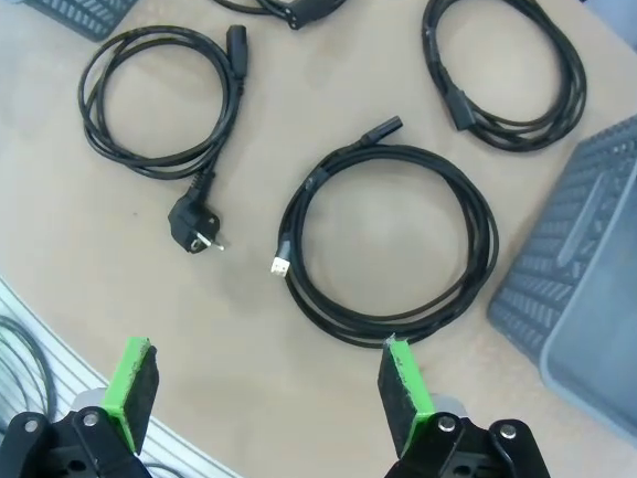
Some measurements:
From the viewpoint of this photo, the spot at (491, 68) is 31 centimeters away.
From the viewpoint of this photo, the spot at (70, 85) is 33 centimeters away.
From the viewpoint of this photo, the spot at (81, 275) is 34 centimeters away.
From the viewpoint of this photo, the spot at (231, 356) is 34 centimeters away.
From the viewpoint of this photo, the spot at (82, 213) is 34 centimeters away.
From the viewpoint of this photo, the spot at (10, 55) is 34 centimeters away.
